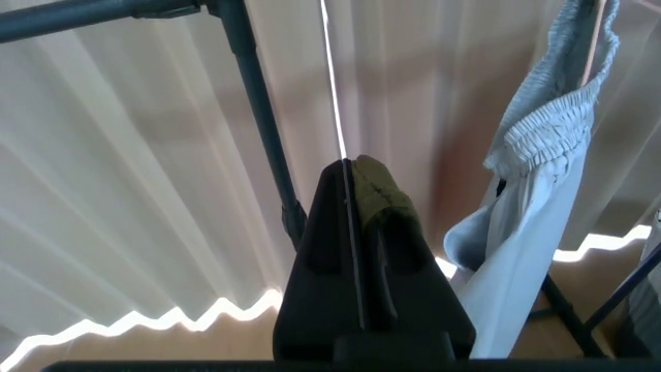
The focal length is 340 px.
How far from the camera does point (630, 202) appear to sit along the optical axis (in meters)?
0.954

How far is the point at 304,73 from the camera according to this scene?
615 mm

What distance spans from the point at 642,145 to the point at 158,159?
45.40 inches

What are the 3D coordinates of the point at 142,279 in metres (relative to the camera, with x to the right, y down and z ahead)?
(-0.588, 0.295, 1.075)

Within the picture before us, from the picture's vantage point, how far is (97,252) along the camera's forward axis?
0.942 metres

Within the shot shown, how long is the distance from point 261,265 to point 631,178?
108.4 centimetres

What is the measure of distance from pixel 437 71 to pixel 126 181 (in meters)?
0.709

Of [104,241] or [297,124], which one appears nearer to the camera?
[297,124]

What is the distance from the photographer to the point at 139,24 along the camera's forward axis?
526 mm

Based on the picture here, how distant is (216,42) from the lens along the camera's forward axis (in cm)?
55.4

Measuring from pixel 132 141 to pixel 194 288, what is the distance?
652 mm

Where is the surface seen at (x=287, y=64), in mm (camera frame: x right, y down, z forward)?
(-67, -220, 599)

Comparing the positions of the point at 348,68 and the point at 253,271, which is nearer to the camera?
the point at 348,68

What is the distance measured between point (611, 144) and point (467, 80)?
0.471 meters

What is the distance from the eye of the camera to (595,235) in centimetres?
112.4

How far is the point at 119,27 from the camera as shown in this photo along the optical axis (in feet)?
1.714

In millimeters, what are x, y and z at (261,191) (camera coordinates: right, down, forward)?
(-156, 10, 825)

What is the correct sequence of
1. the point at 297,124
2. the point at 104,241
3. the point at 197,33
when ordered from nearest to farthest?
the point at 197,33 → the point at 297,124 → the point at 104,241

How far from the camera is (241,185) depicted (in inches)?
31.76

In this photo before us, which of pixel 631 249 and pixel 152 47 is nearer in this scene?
pixel 152 47

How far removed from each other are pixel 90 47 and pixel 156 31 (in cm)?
11.3

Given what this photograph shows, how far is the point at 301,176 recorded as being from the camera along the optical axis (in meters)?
0.809

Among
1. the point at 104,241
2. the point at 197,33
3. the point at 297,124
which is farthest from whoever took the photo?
the point at 104,241
